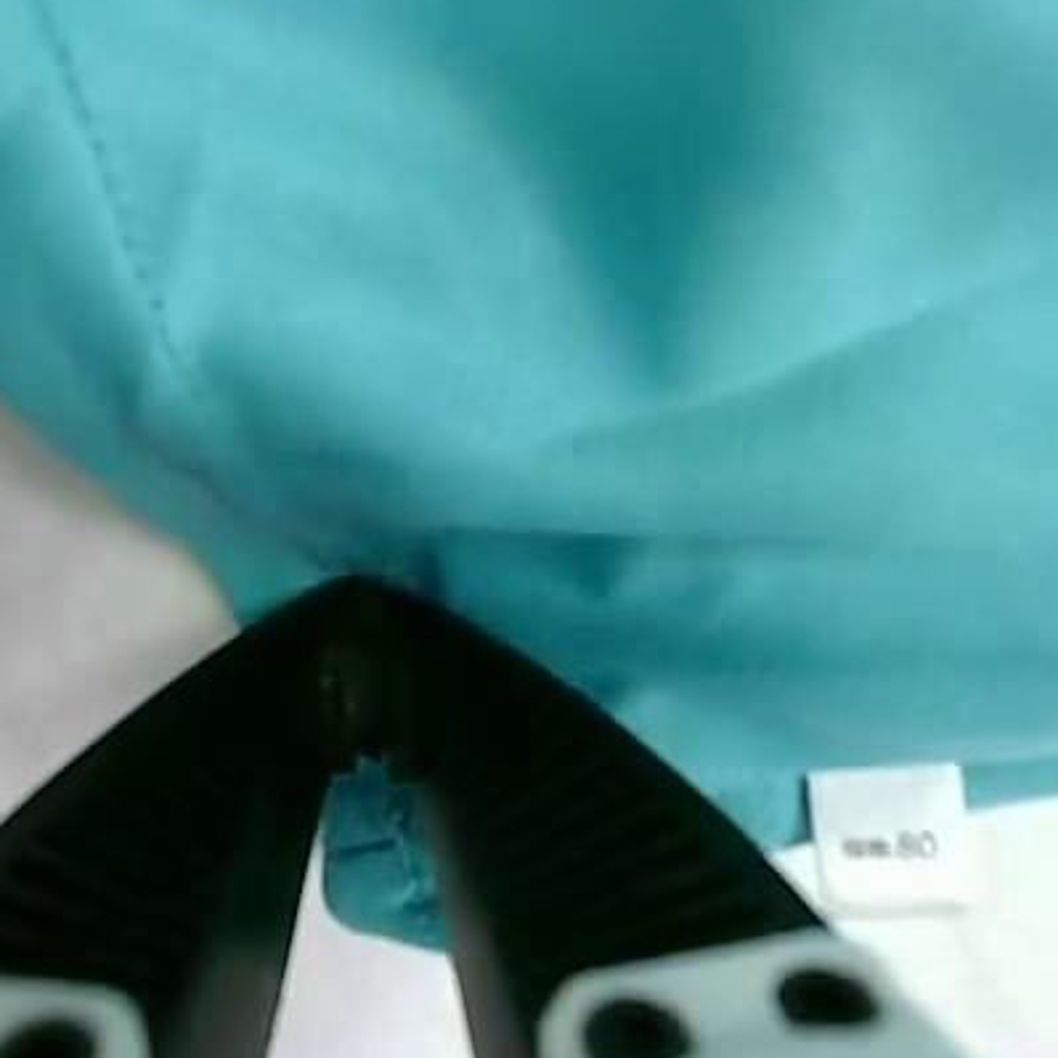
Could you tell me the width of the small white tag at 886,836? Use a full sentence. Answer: The small white tag at 886,836 has a width of 1.7 centimetres.
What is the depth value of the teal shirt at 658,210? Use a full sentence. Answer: The depth of the teal shirt at 658,210 is 12.0 centimetres.
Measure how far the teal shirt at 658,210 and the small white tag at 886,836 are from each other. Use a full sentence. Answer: The distance of the teal shirt at 658,210 from the small white tag at 886,836 is about 7.6 centimetres.
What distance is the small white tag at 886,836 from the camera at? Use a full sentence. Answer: The depth of the small white tag at 886,836 is 13.7 centimetres.
